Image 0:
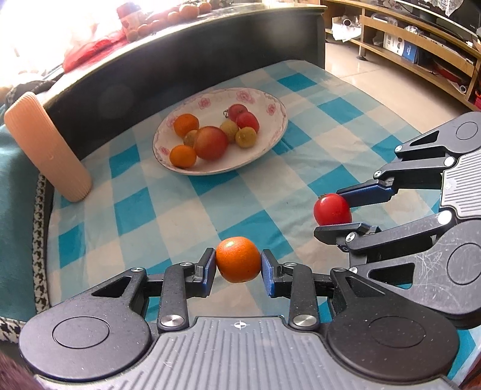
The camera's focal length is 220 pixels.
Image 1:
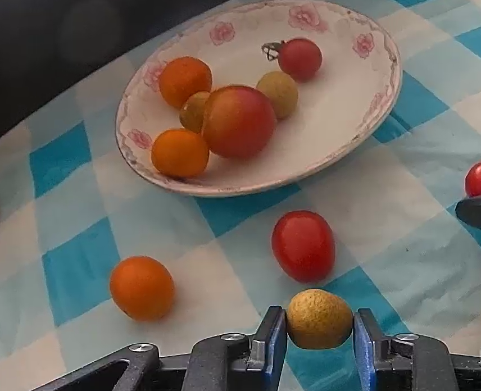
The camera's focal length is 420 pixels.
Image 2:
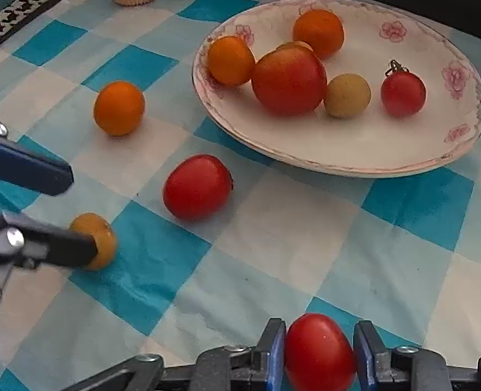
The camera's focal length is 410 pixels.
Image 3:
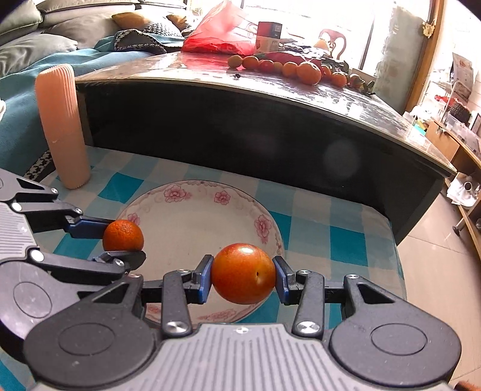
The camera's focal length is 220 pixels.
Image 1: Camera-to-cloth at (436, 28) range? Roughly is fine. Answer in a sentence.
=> The cloth at (436, 28) sits 29 cm from the camera.
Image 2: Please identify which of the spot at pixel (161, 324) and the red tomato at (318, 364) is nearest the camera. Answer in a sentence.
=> Of the spot at pixel (161, 324) and the red tomato at (318, 364), the lower depth value goes to the red tomato at (318, 364).
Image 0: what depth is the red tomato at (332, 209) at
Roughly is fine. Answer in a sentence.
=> The range from the camera to the red tomato at (332, 209) is 17 cm.
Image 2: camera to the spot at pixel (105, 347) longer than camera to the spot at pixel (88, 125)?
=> No
